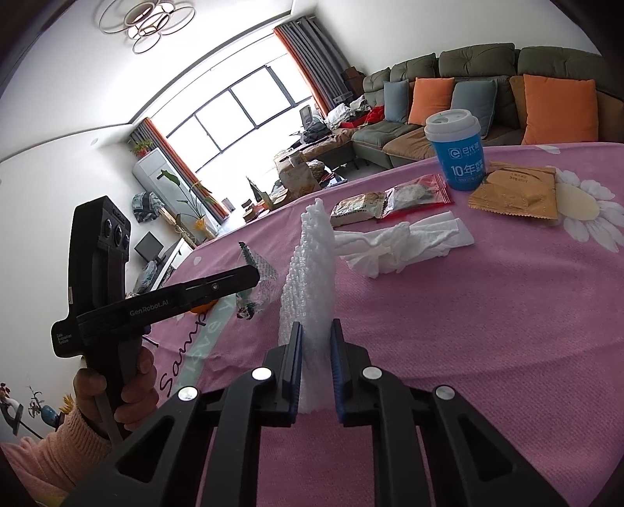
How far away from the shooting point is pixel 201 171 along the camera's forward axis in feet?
13.259

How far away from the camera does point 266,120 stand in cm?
386.1

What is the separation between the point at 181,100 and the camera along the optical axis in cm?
269.9

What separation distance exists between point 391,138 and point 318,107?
2132mm

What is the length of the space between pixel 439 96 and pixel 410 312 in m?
1.539

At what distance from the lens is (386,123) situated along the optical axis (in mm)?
1657

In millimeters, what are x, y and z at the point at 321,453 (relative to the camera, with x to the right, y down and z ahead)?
(4, 97, 100)

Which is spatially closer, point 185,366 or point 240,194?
point 185,366

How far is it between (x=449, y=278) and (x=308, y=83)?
355.1cm

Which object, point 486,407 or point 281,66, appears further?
point 281,66

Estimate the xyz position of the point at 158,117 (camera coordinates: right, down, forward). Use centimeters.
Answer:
(-251.0, -245.2, 264.1)

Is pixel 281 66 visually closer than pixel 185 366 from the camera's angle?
No

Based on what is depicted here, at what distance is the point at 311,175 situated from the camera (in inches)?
40.57

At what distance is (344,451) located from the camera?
9.6 cm

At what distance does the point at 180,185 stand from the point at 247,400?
3.479 meters

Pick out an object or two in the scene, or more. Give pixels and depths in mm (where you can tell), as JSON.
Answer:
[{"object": "white foam net sleeve", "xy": [312, 273]}, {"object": "crumpled white tissue", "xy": [398, 242], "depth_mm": 152}]

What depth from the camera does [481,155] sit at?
0.523ft

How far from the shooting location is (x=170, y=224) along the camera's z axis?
2808 millimetres
